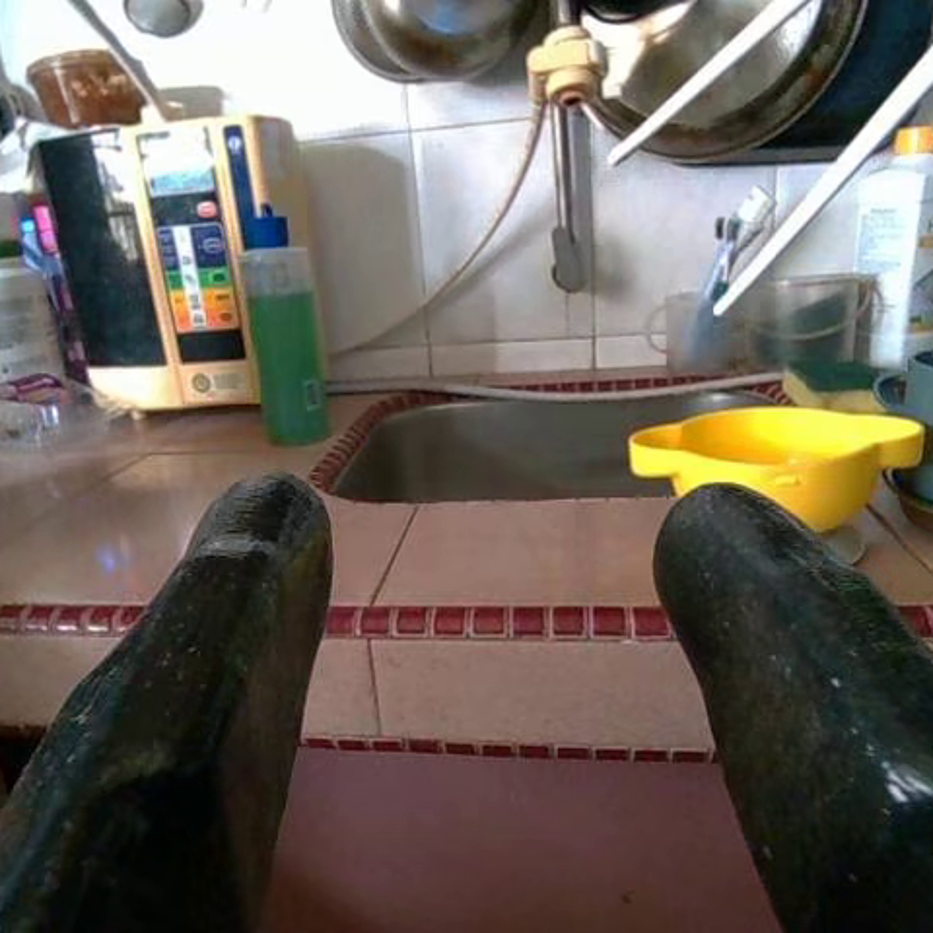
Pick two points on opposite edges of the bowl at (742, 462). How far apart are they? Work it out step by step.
Actual span ≈ 12.1 cm
Edge pixels: (631, 451), (878, 476)
Span in pixels = sqrt((878 - 631)^2 + (476 - 451)^2) = 248 px
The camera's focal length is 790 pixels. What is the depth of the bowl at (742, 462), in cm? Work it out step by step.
Depth = focal length * actual span / span in pixels = 790 * 12.1 / 248 = 38.5 cm
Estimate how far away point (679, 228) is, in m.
0.838
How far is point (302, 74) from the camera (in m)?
0.841
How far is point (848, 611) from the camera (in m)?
0.072
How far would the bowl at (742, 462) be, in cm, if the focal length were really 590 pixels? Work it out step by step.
Depth = focal length * actual span / span in pixels = 590 * 12.1 / 248 = 28.8 cm
